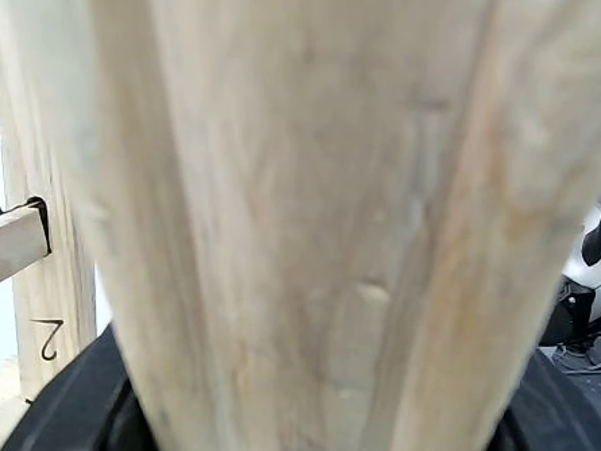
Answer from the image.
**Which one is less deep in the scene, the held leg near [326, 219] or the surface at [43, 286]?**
the held leg near [326, 219]

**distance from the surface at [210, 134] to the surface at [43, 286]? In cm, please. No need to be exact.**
20 cm

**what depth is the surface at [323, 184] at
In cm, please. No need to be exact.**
4 cm

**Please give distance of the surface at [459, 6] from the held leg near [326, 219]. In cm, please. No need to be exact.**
2 cm

